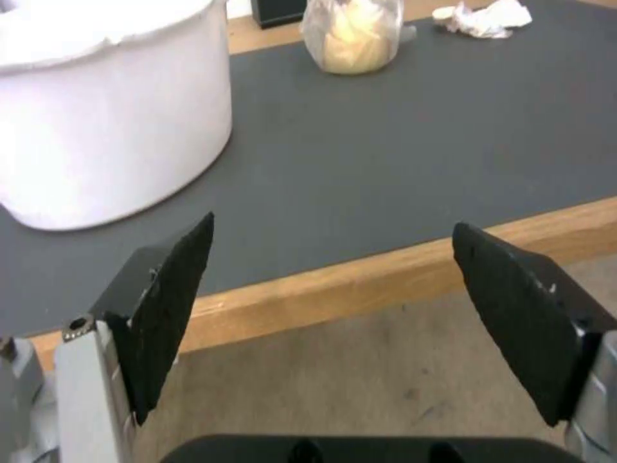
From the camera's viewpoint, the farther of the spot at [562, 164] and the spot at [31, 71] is the spot at [562, 164].
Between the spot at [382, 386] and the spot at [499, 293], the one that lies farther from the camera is the spot at [382, 386].
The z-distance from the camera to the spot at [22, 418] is 0.070 m.
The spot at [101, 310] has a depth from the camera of 0.081 m.
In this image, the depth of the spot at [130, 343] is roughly 0.078 m.
